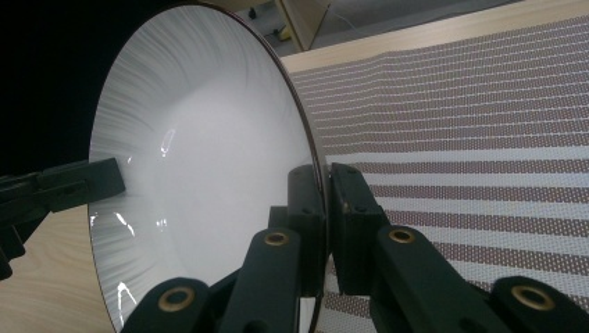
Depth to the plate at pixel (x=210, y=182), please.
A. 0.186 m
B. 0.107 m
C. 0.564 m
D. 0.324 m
A.
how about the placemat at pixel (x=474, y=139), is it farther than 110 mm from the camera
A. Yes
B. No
A.
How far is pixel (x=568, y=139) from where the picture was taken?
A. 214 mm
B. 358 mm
A.
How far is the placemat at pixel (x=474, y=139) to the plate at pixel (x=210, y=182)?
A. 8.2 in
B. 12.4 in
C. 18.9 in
A.
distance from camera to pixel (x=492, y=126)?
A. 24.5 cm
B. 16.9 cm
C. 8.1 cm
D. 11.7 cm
A.
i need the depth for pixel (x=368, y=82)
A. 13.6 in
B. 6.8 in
A.
